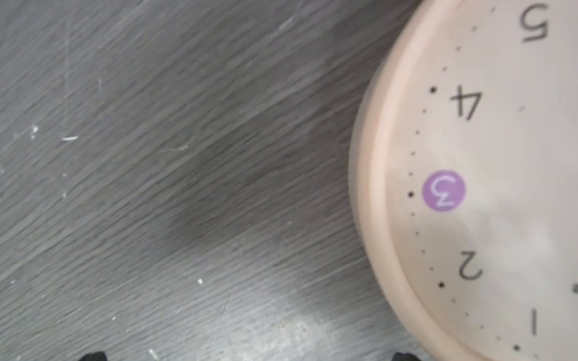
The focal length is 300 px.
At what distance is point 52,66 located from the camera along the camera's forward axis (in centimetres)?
11.7

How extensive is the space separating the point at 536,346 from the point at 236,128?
0.108m

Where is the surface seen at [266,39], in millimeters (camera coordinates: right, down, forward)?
(-9, -46, 108)

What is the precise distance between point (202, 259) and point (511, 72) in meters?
0.114

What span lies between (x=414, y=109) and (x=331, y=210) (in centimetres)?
4.3

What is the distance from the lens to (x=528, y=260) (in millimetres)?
85

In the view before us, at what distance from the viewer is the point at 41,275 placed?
0.131m

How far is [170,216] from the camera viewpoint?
0.393ft

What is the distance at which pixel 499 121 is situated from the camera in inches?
3.27

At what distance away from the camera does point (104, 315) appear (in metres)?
0.129

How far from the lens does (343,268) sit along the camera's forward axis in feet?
0.375

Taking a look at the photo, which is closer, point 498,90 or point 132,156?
point 498,90

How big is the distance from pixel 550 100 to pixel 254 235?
9.3 centimetres

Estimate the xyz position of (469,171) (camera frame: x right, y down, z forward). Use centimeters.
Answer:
(4.7, -0.2, 8.5)

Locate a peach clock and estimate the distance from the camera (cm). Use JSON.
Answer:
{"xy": [535, 160], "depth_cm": 8.2}

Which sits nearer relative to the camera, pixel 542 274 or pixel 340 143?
pixel 542 274

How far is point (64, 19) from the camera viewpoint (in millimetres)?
114
